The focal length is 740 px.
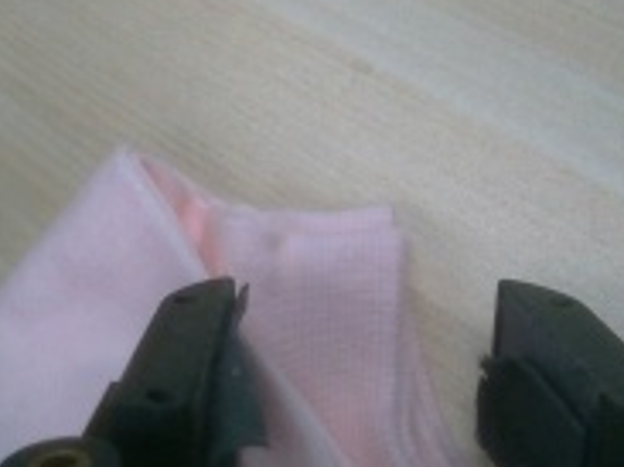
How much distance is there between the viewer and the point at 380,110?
0.455 feet

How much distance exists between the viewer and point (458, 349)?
0.120 metres

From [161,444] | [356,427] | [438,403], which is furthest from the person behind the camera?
[438,403]

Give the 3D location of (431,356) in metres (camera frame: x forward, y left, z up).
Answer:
(0.121, -0.019, -0.020)

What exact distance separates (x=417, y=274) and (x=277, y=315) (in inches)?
1.41

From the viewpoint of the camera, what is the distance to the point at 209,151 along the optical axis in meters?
0.146

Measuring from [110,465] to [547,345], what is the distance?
0.154 feet

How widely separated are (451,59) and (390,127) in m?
0.017

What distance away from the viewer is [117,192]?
0.106m

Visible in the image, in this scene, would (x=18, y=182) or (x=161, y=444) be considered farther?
(x=18, y=182)

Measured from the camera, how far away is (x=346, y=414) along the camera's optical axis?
9.4 cm

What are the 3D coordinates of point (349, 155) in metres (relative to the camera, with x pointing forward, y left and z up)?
(0.137, -0.007, 0.014)

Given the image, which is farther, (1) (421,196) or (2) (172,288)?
(1) (421,196)

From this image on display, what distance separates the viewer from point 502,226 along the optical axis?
0.409 ft

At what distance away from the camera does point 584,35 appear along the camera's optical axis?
0.433 ft

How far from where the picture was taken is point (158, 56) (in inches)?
6.22

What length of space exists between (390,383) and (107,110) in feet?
0.307
